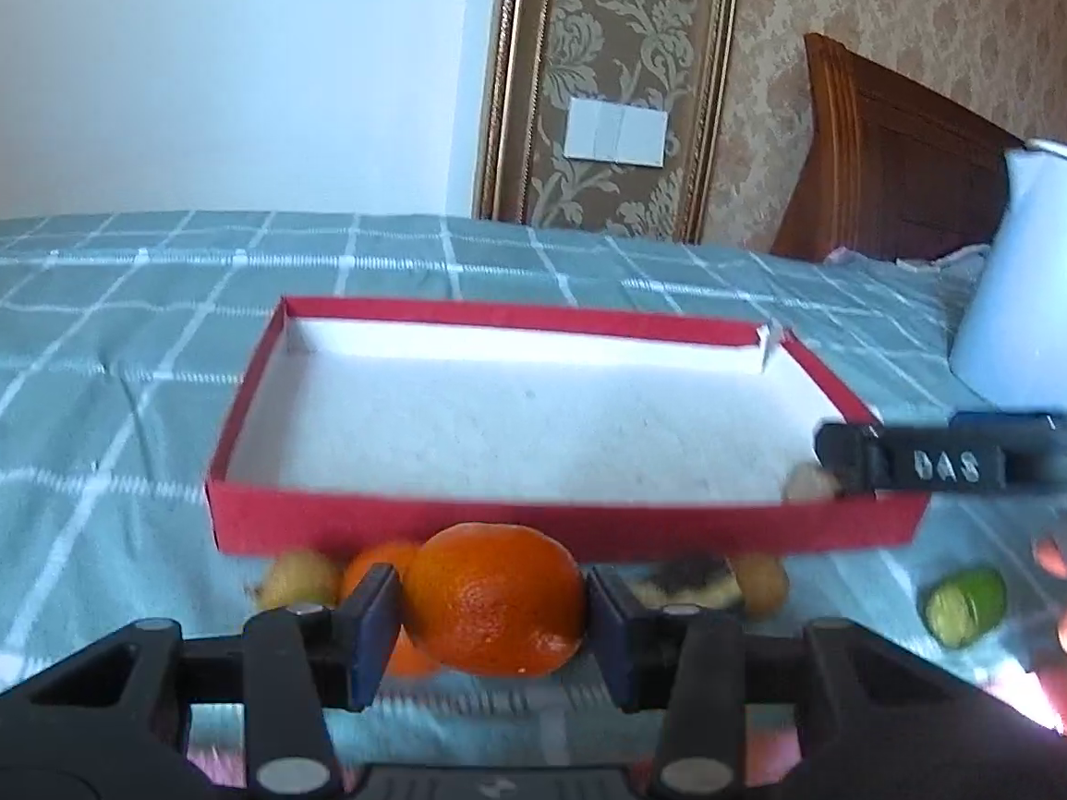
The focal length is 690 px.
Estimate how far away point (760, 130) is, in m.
1.118
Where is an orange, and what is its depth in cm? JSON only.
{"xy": [491, 600], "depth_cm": 13.4}
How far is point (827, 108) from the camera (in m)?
1.048
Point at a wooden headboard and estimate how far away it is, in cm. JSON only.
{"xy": [902, 174], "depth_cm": 116.9}
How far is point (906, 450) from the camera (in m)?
0.192
